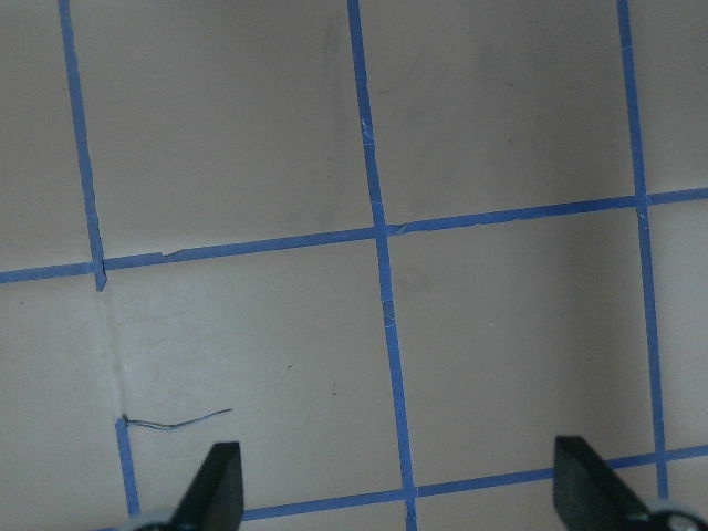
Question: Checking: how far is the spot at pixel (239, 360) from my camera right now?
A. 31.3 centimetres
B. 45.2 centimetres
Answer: B

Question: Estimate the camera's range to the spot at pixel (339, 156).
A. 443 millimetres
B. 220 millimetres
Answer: A

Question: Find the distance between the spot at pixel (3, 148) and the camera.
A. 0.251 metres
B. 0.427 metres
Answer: B

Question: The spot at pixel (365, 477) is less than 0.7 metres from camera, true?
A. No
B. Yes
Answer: B

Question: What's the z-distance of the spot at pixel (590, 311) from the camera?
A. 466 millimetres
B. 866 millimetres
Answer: A

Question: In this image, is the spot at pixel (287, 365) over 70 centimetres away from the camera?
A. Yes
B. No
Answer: B

